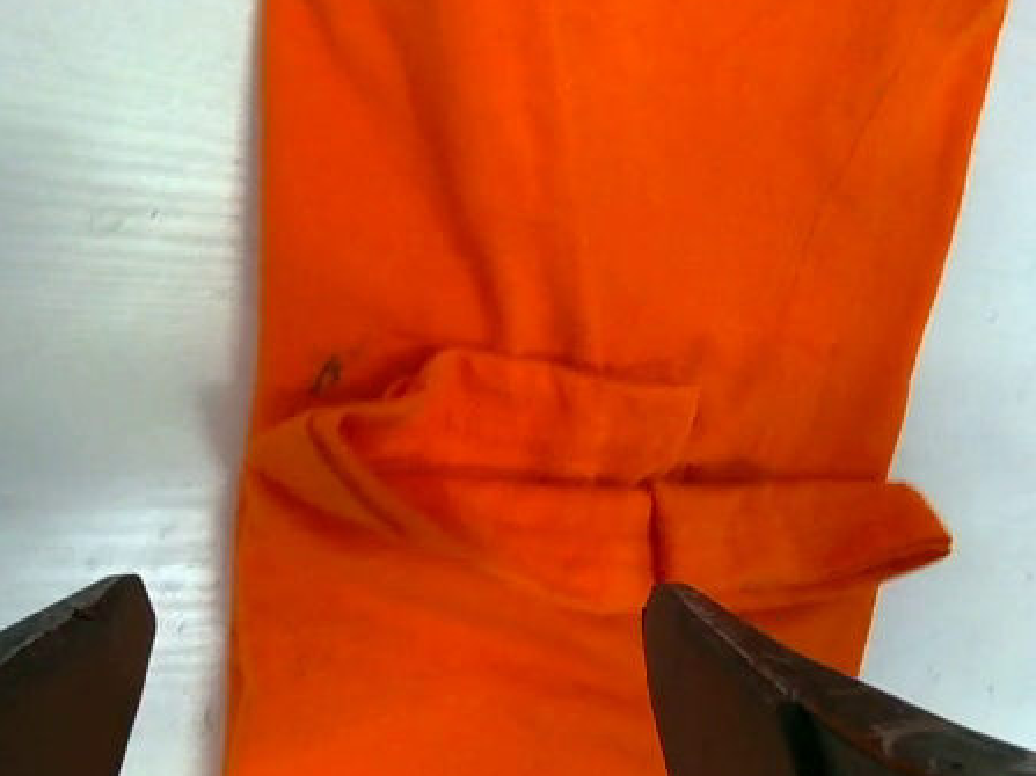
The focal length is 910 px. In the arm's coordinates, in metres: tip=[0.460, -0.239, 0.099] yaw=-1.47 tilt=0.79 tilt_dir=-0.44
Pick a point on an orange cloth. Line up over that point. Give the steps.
Orange cloth: pixel (610, 195)
Going straight down, the gripper lands at: (278, 519)
Gap right in the picture ≈ 0.085 m
Gap up in the picture ≈ 0.072 m
Picture right, in the arm's axes = (cos(yaw), sin(yaw)) = (cos(-1.47), sin(-1.47)) = (0.101, -0.995)
Picture up, in the arm's axes = (-sin(yaw), cos(yaw)) = (0.995, 0.101)
Move = gap right · picture right + gap up · picture up = 0.085 · (0.101, -0.995) + 0.072 · (0.995, 0.101) = (0.080, -0.077) m
Goal = tip + move = (0.460, -0.239) + (0.080, -0.077) = (0.540, -0.316) m
Length of the move = √(0.080² + (-0.077)²) = 0.111 m
Lined up to begin with (within 0.02 m)? 0.111 ≥ 0.02, so no
